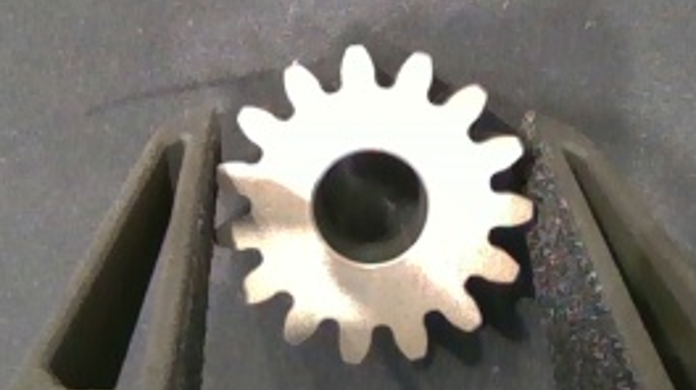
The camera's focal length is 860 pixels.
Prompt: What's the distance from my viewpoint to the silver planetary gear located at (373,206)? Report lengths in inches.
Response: Roughly 5.0 inches from the viewpoint.

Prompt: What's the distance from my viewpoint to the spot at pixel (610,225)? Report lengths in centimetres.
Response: The camera is 10.5 centimetres from the spot at pixel (610,225).

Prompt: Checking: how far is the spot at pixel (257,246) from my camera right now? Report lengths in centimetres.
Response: Roughly 12.0 centimetres from the viewpoint.

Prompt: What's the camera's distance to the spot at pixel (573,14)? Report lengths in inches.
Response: 5.2 inches from the camera.

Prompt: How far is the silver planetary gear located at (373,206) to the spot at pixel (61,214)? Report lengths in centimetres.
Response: Around 5.1 centimetres, point to point.

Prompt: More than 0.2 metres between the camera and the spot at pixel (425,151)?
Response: no

